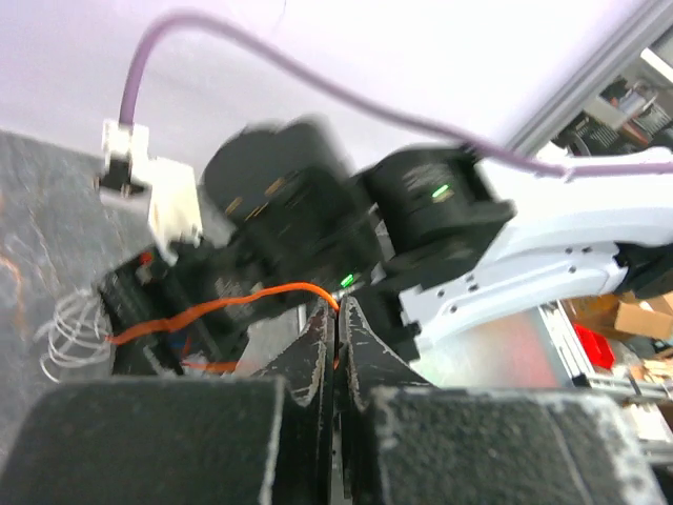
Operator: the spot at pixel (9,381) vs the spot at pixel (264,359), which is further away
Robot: spot at pixel (264,359)
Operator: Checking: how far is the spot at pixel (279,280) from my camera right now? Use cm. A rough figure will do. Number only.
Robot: 23
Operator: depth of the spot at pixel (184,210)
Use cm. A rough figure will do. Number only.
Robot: 26
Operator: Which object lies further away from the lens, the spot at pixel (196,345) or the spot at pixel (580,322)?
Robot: spot at pixel (580,322)
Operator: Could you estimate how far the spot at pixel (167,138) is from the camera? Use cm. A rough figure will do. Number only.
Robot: 56
